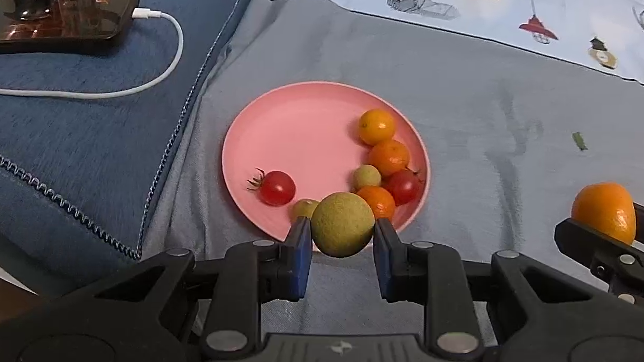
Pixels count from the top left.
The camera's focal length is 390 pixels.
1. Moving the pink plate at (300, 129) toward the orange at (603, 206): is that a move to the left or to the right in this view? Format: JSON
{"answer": "right"}
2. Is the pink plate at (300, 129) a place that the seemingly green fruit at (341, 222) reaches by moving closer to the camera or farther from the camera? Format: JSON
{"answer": "farther"}
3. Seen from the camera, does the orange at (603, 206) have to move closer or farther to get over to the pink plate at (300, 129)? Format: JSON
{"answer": "farther"}
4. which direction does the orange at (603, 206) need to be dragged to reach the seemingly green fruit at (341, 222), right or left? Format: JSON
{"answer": "left"}
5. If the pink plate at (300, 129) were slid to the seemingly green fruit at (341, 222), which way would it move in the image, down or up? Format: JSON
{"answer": "down"}
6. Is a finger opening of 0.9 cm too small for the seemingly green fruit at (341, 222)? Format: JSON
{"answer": true}
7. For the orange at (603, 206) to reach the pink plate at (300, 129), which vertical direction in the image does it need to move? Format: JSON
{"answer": "up"}
